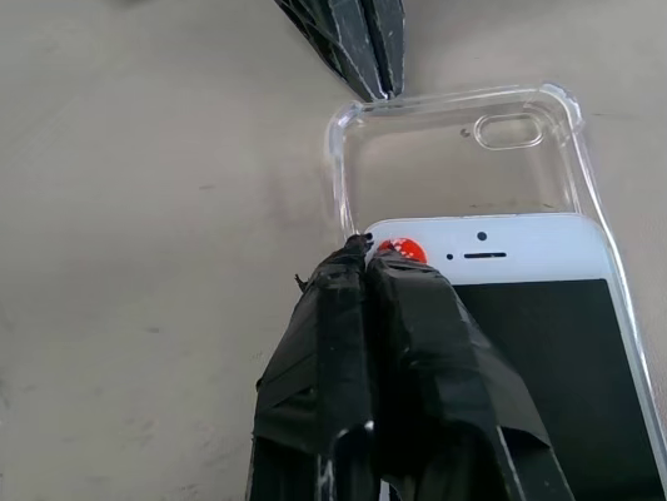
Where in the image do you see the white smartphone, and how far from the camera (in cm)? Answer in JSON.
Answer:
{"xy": [531, 307], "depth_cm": 9.8}

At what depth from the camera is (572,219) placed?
0.103 m

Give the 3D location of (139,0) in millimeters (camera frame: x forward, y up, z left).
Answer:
(127, 67, 52)

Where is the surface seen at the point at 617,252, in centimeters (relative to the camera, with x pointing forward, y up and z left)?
(11.0, 0.0, -6.2)

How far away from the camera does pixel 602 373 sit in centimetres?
9.5

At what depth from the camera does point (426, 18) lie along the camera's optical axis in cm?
12.0

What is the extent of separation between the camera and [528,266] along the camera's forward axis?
0.100 m

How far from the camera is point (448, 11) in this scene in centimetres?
12.0

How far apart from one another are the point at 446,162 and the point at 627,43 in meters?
0.056

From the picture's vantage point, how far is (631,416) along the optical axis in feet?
0.306

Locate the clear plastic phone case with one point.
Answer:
(458,163)

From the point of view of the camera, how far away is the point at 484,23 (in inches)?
4.75

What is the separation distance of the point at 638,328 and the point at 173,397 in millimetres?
98

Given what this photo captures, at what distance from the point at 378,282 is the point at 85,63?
0.323 ft

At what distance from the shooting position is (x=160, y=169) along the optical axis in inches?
4.55

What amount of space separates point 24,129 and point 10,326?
0.049m
